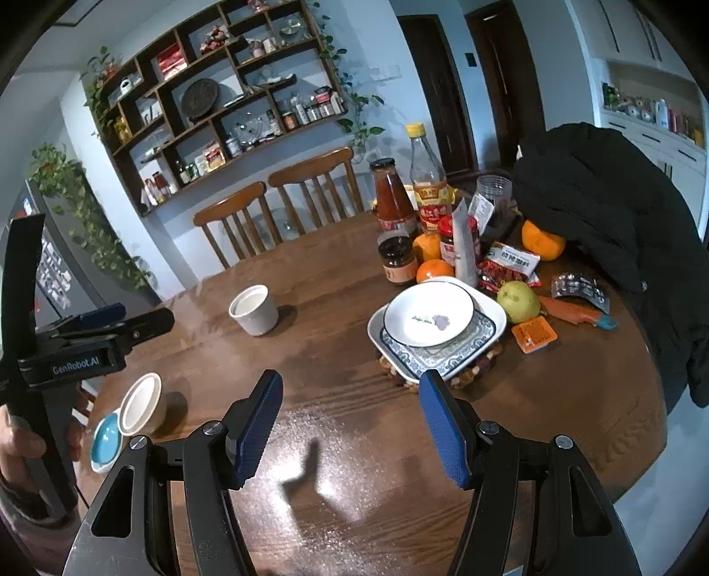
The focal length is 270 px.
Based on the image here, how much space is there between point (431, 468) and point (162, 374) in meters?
0.560

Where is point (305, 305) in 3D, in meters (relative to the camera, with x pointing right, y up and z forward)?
(-0.086, -0.006, 0.498)

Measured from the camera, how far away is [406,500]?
209 millimetres

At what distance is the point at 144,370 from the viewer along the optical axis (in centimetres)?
51.8

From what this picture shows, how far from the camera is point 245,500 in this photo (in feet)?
0.801

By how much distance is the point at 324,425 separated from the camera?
30.4 cm

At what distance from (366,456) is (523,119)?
3.387 metres

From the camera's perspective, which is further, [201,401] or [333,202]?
[333,202]

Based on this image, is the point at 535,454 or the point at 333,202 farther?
the point at 333,202

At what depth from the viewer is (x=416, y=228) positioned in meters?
0.492

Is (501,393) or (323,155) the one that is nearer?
(501,393)

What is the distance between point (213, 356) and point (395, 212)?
436 mm

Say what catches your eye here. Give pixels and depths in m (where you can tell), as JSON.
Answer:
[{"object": "beaded trivet", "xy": [465, 381], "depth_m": 0.267}, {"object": "cream bowl", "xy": [143, 404]}, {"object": "small blue-lined dish", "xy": [107, 441]}, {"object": "white square plate", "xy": [496, 315], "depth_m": 0.280}, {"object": "blue-patterned square dish", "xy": [481, 341], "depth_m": 0.275}]

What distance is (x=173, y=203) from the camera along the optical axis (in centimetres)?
124.6

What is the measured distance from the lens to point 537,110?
5.746ft

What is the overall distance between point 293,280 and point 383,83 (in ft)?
3.914

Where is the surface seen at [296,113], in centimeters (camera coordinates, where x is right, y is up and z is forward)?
(-25.4, 86.0, 100.6)

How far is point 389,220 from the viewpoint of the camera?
486 mm
